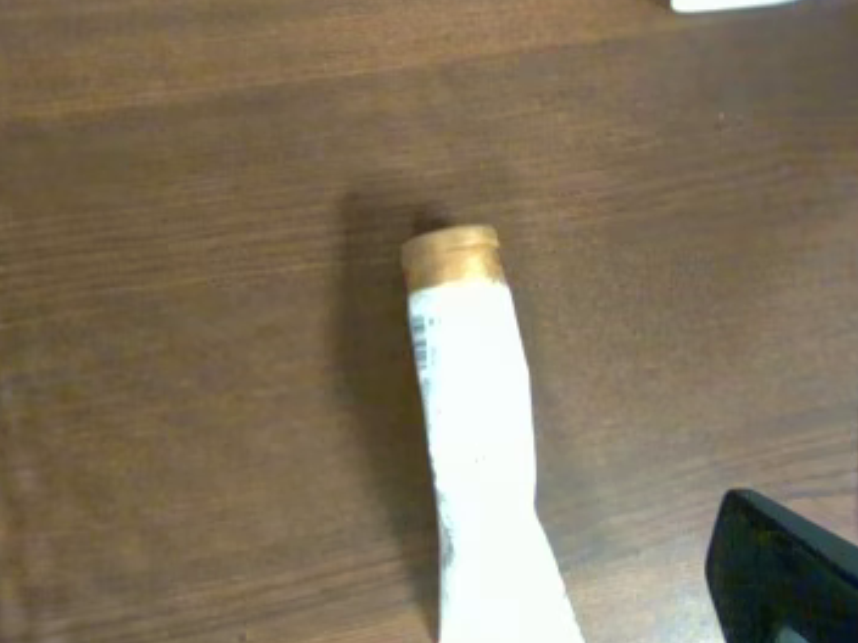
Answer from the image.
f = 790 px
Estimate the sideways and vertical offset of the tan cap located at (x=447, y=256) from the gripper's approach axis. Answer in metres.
0.057m to the right and 0.094m down.
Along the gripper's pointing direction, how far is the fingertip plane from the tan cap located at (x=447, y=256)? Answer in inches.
10.8in.
